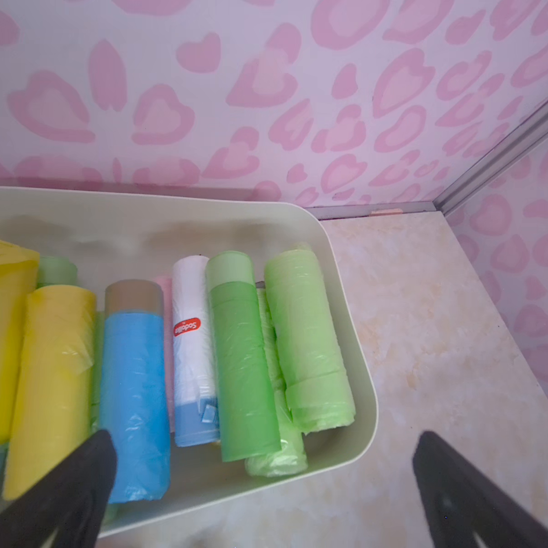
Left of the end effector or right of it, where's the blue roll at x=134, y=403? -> Left, that's it.
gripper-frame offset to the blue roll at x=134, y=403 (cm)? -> The TCP reaches the blue roll at x=134, y=403 after a tool-frame translation of 9.3 centimeters to the left, 9.0 centimeters down and 9.5 centimeters forward.
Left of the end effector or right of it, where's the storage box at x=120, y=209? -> Left, that's it.
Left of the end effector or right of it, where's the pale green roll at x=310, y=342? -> Right, that's it.
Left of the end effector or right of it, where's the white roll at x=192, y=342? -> Left, that's it.
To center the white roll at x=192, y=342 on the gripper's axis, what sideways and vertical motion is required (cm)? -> In the gripper frame, pointing the fingers straight at the white roll at x=192, y=342 calls for a shift of 5.8 centimeters to the left and 7.2 centimeters down.
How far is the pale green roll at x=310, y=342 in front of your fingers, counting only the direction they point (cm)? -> About 12.5 centimeters, forward only.
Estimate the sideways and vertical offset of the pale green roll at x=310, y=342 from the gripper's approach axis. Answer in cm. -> Shift 3.6 centimeters to the right and 6.3 centimeters down.
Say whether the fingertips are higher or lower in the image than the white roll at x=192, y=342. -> In the image, the fingertips appear lower than the white roll at x=192, y=342.
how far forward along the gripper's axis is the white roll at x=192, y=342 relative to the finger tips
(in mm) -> About 138 millimeters, forward only.
